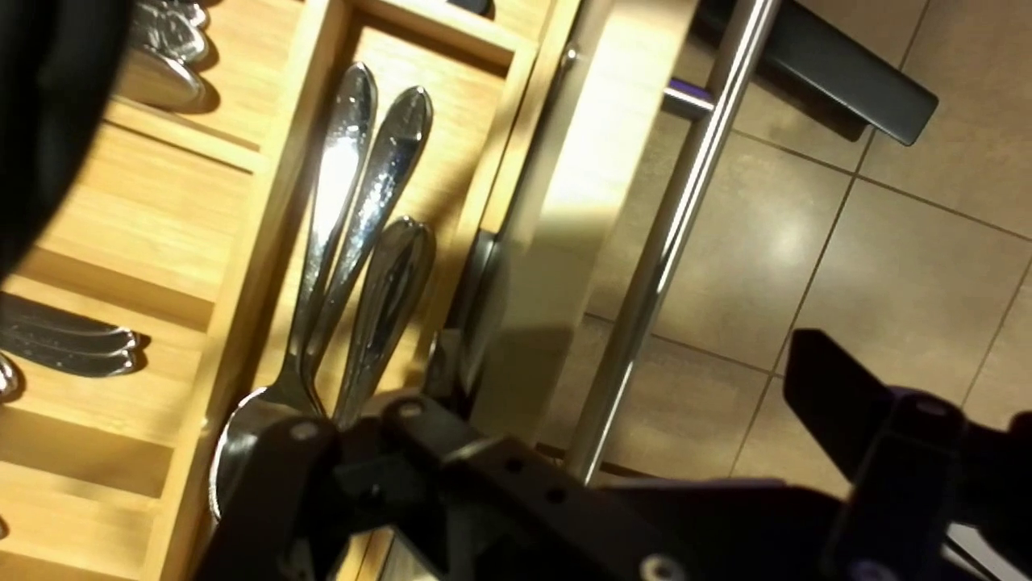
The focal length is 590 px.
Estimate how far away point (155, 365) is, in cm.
21.3
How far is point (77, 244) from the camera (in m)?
0.21
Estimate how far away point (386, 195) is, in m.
0.21
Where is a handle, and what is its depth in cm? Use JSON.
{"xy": [403, 255], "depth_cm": 20.6}
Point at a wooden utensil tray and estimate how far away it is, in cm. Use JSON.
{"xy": [166, 255], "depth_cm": 21.1}
